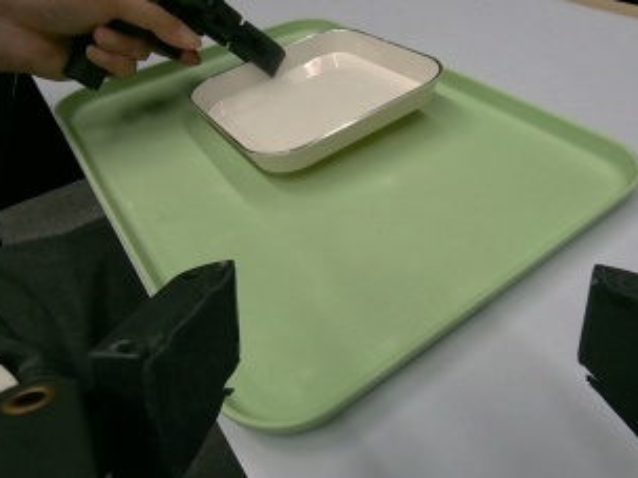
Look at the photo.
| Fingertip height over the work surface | 88 millimetres. |
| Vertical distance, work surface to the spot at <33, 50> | 69 millimetres. |
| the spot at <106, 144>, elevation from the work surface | 0 millimetres. |
